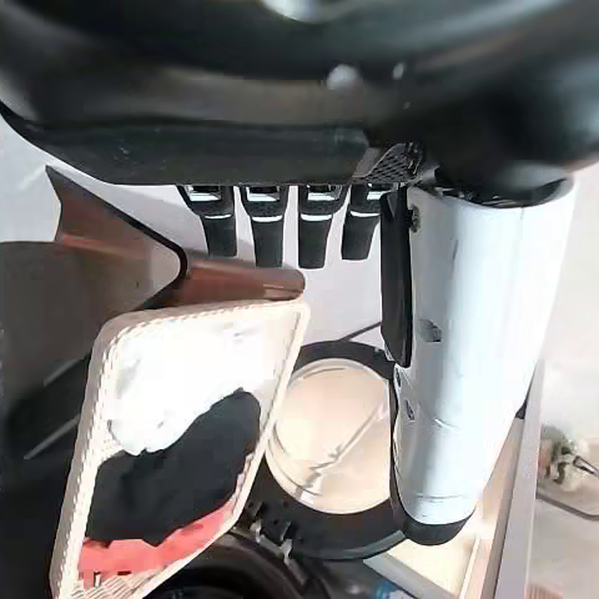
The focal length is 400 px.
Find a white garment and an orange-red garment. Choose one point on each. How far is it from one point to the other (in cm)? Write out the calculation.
White garment: at (179, 368), depth ≈ 43.3 cm
Orange-red garment: at (129, 555), depth ≈ 48.0 cm
Difference across the image ≈ 24.2 cm
Depth difference = 48.0 - 43.3 = 4.7 cm
Straight-line distance = √(difference across the image² + depth difference²) = √(24.2² + 4.7²) = 24.7 cm
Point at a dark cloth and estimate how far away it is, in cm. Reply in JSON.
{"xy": [149, 496], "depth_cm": 45.9}
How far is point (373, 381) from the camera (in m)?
0.739
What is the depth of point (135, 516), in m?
0.460
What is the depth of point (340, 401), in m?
0.724
